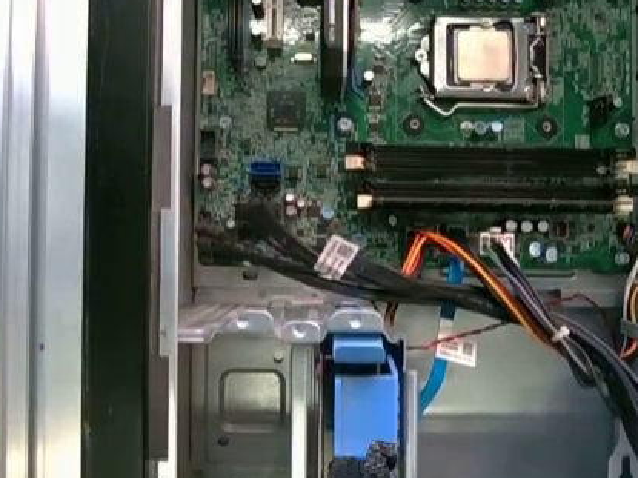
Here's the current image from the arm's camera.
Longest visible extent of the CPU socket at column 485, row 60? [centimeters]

7.2 centimeters

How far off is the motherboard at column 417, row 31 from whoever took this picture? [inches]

13.4 inches

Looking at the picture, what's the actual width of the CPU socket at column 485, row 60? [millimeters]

47 millimeters

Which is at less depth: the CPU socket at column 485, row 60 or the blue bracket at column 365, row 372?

the blue bracket

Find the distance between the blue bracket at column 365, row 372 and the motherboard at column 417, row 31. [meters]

0.216 meters

